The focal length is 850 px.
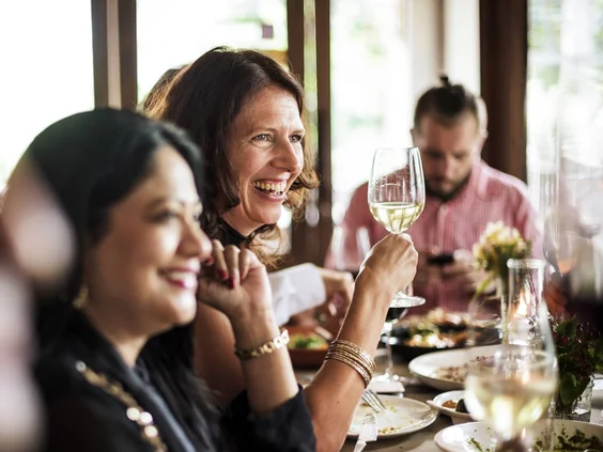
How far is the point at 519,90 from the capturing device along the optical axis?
4403 millimetres

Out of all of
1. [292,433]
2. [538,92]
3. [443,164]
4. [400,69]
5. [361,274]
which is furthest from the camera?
[400,69]

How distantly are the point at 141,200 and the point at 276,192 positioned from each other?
2.85ft

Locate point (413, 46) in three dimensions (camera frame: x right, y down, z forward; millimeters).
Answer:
(644, -1035, 4881)

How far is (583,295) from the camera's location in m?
1.95

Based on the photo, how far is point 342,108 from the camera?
201 inches

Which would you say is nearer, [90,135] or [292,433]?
[90,135]

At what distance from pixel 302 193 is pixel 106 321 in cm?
123

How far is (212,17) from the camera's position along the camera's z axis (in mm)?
4661

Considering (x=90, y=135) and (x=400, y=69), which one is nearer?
(x=90, y=135)

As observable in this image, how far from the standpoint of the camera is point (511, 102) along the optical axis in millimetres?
4450

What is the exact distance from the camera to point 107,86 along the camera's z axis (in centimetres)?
384

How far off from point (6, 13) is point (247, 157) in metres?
2.51

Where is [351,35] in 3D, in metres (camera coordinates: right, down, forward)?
(0.30, -1.14, 5.07)

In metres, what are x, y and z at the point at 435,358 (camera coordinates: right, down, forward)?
(0.34, 0.33, 2.14)

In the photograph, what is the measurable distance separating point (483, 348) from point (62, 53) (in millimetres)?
2956

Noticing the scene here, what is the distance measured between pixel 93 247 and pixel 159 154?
0.52 ft

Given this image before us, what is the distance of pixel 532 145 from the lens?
14.4 ft

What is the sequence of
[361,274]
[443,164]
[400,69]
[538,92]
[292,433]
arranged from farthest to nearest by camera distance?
[400,69], [538,92], [443,164], [361,274], [292,433]

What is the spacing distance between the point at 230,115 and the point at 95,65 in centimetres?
222

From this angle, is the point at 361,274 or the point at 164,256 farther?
the point at 361,274

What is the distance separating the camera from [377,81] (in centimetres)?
528

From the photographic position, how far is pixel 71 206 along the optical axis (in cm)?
103
